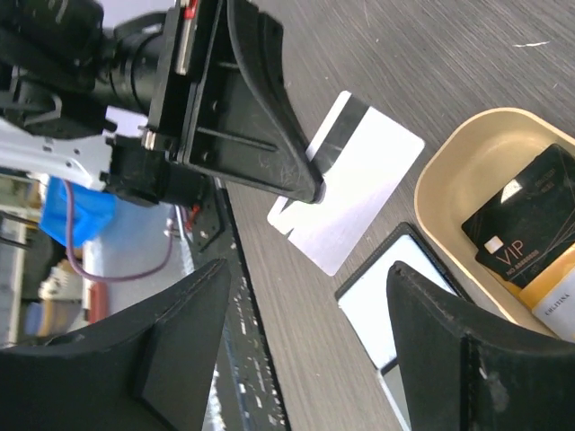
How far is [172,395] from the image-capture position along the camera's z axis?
0.092 m

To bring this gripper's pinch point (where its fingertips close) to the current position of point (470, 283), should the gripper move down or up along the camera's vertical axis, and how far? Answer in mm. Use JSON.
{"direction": "down", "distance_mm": 31}

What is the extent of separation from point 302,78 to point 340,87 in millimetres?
74

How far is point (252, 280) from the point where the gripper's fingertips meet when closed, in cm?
34.5

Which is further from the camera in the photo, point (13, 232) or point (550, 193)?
point (13, 232)

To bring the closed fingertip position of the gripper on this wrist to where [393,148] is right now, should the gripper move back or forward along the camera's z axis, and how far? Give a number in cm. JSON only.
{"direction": "forward", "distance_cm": 3.7}

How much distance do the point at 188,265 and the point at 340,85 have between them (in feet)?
1.166

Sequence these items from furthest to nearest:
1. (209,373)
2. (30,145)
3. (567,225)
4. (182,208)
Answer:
1. (182,208)
2. (30,145)
3. (567,225)
4. (209,373)

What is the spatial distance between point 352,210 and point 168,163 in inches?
16.66

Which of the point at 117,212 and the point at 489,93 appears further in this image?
the point at 117,212

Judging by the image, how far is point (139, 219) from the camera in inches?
31.32

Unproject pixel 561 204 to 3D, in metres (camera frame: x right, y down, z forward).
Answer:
(0.176, -0.007, 0.237)

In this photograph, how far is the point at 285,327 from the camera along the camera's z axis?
16.75 inches

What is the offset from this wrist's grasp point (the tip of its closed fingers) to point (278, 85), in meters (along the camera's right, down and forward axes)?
(-0.012, -0.096, 0.082)

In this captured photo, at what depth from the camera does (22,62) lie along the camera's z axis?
0.783 ft

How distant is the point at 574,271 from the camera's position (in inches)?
8.75

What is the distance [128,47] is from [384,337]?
284 millimetres

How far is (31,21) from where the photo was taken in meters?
0.220

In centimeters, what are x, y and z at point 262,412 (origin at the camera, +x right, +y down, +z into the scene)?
(-2.7, 21.7, 42.5)

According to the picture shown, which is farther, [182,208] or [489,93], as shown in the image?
[182,208]

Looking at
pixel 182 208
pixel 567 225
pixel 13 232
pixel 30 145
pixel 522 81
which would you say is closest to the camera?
pixel 567 225

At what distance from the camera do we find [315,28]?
1.592 ft

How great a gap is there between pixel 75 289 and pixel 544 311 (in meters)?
3.683

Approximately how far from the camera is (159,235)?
27.85 inches

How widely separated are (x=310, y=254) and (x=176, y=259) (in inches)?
18.60

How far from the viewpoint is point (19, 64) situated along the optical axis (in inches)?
9.51

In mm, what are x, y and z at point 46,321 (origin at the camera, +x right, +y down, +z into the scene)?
(-1933, 850, 3222)
